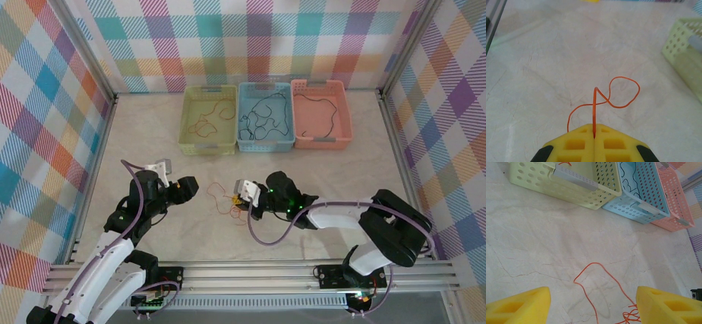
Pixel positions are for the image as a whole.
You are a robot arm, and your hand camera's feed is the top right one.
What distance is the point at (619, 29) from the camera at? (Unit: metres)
0.380

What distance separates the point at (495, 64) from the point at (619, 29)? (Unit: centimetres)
31.4

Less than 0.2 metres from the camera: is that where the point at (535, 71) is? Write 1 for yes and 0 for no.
0

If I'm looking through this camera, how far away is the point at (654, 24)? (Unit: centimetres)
42.6

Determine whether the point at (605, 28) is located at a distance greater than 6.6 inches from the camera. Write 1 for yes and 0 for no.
1

